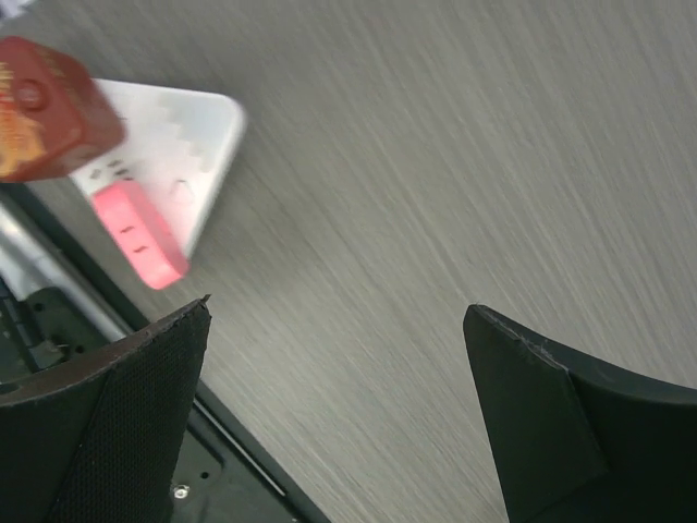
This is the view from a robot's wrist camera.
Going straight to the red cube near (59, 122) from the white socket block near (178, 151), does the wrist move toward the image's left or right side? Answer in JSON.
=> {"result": "left"}
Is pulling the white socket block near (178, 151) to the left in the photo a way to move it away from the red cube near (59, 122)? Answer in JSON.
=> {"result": "no"}
